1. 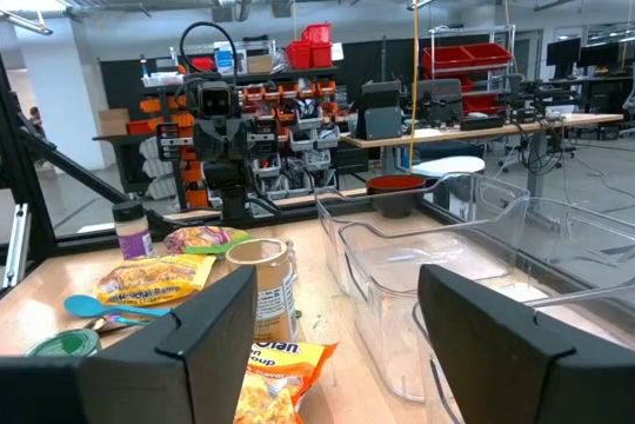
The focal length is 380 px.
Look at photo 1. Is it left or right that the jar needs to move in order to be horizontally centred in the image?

Right

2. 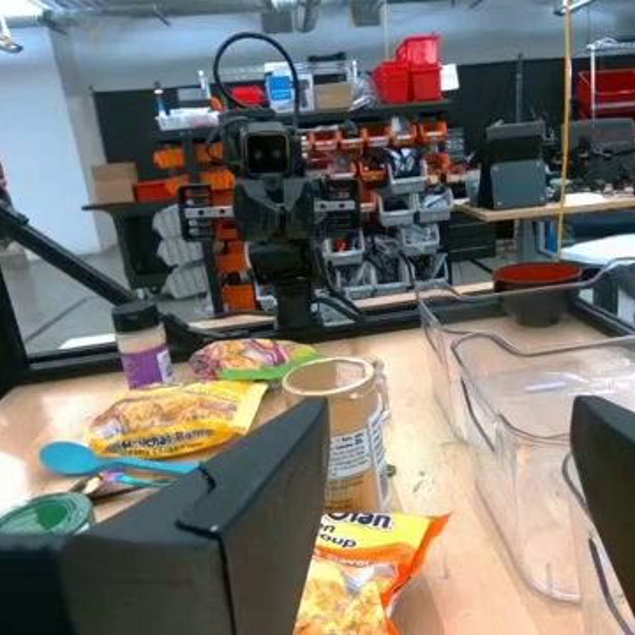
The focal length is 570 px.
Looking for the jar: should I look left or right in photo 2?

Left

